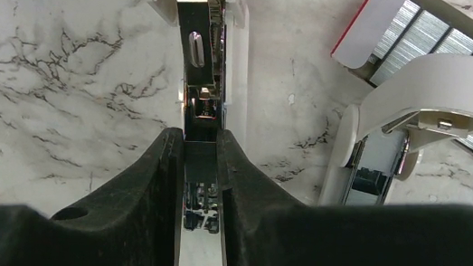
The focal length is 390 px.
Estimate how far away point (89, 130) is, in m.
0.195
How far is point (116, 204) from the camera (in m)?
0.079
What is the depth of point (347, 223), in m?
0.033
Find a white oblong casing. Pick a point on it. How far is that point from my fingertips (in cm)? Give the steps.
Where the fingertips would meet: at (200, 138), depth: about 14.9 cm
White oblong casing: at (370, 23), depth: about 14.4 cm
Forward = object depth - fingertip depth = 14.4 - 14.9 = -0.5 cm
Right of the fingertips: about 6.3 cm
Down from the fingertips: about -4.3 cm
Straight-line distance = sqrt(forward^2 + right^2 + down^2) = sqrt((-0.5)^2 + 6.3^2 + (-4.3)^2) = 7.6 cm
